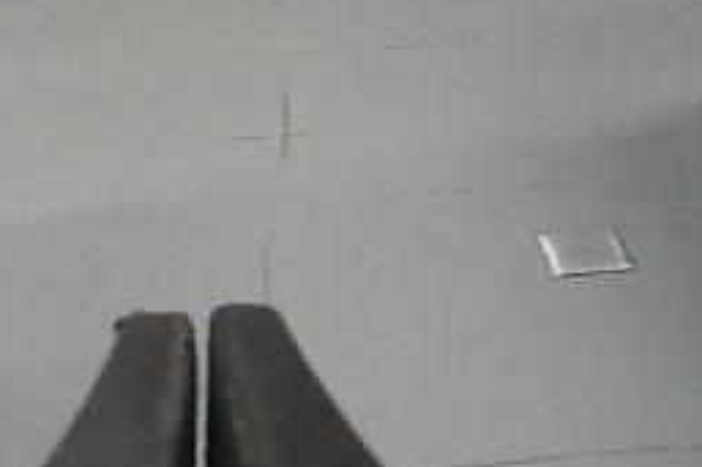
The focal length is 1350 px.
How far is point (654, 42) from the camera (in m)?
2.711
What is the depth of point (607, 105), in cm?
246.5
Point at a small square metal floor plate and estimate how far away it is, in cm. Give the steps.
Pixel: (591, 249)
Opposite edges: (545, 256), (624, 249)
Span in the image = sqrt((624 - 545)**2 + (256 - 249)**2) = 79 px
Actual span ~ 11.5 cm
Distance = focal length * actual span / span in the image = 1350 * 11.5 / 79 = 196.5 cm
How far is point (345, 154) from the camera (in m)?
2.421
